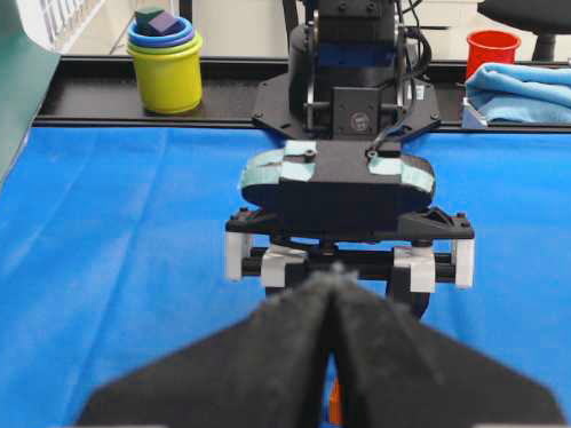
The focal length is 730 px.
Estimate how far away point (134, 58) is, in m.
0.880
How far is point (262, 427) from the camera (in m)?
0.065
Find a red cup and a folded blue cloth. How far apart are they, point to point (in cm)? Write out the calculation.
Red cup: at (493, 48), depth ≈ 96.1 cm
Folded blue cloth: at (539, 93), depth ≈ 89.1 cm
Difference across the image ≈ 8.6 cm
Depth difference = 96.1 - 89.1 = 7.0 cm
Distance = sqrt(difference across the image^2 + depth difference^2) = sqrt(8.6^2 + 7.0^2) = 11.1 cm
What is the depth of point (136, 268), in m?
0.650
